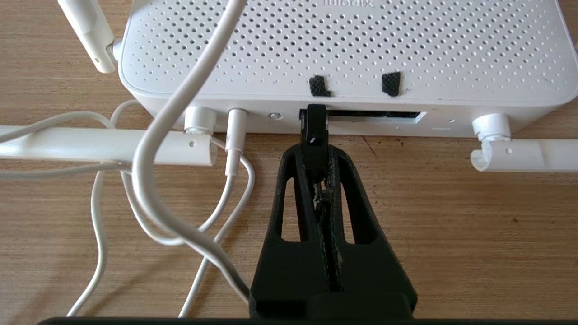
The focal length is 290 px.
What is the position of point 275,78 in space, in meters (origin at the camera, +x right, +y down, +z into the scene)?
(-0.006, -0.037, 0.123)

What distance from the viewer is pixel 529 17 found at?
0.130m

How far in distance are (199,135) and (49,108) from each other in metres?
0.104

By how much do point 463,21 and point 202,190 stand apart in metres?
0.145

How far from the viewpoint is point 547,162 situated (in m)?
0.124

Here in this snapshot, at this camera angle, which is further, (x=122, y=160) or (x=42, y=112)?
(x=42, y=112)

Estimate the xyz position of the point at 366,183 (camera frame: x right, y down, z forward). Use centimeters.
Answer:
(3.9, 0.8, 14.7)

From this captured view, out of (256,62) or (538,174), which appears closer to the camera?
(256,62)

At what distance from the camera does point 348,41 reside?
0.126 meters

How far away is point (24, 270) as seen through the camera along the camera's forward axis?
0.136m

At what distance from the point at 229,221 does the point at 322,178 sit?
0.172 feet

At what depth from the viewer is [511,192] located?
0.471 feet

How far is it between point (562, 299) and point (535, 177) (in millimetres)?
57

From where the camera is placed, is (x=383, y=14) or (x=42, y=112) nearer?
(x=383, y=14)

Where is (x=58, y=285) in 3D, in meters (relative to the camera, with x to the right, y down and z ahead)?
(-0.106, 0.055, 0.133)

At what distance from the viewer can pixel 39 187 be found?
0.148 m

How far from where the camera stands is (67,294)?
0.132 metres

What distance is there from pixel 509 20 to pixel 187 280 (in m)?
0.187

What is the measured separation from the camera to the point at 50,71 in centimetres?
16.9

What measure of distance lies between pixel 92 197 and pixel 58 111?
6.0 cm

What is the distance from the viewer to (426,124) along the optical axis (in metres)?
0.140
